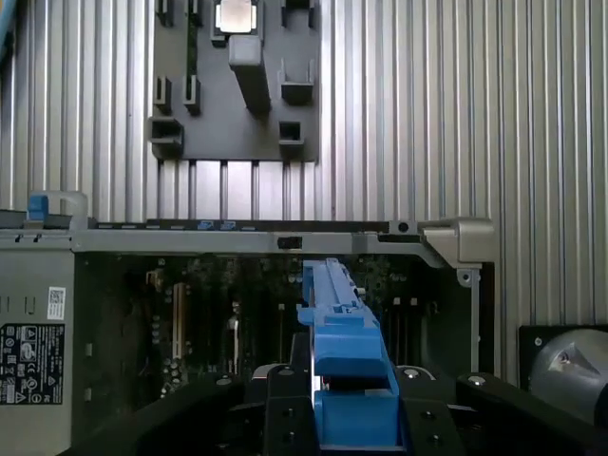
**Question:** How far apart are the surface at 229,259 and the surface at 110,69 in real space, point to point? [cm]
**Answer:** ~28.4 cm

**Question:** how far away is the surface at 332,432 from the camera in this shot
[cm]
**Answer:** ~9.8 cm

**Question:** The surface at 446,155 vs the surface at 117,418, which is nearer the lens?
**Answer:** the surface at 117,418

